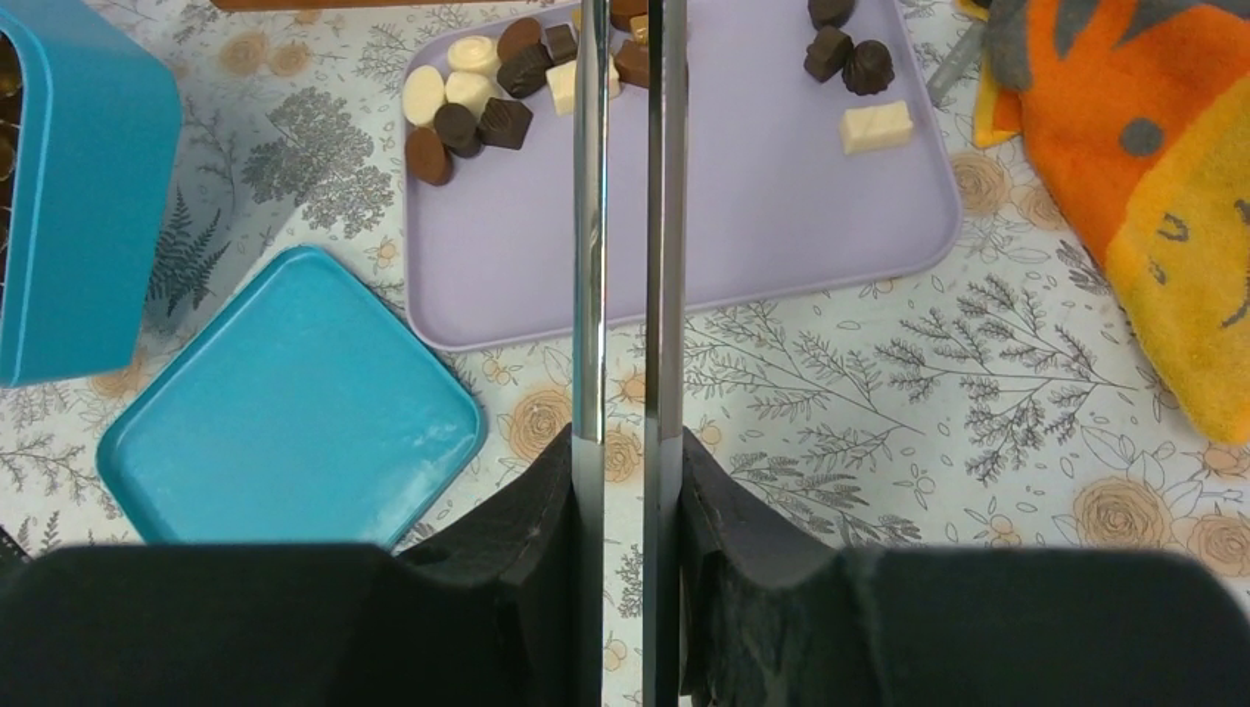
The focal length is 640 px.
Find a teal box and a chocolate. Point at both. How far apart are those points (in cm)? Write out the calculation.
Teal box: at (102, 106), depth: about 28.3 cm
Chocolate: at (870, 65), depth: about 35.1 cm
Offset across the image: about 37.3 cm
Depth offset = 35.1 - 28.3 = 6.8 cm
Total distance = sqrt(offset across the image^2 + depth offset^2) = sqrt(37.3^2 + 6.8^2) = 37.9 cm
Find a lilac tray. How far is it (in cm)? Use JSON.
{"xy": [809, 220], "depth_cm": 34.8}
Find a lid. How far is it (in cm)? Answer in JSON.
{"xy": [297, 438], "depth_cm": 36.5}
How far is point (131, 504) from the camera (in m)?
0.370
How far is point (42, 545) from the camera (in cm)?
37.8
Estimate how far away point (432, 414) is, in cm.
35.5
